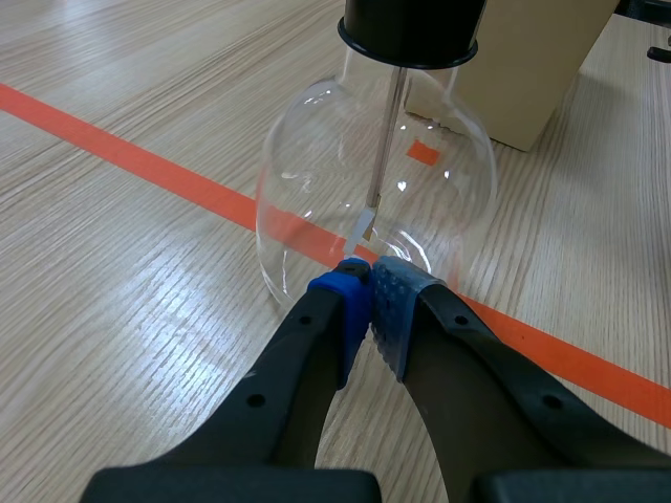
[INFO] measured depth of the thin rod at 388,126 (cm): 12.2
[INFO] the cardboard box at 524,73 distance to camera (cm): 25.8
[INFO] depth reading for point 306,304 (cm): 9.7
[INFO] closest to lens, point 339,230 or point 445,359: point 445,359
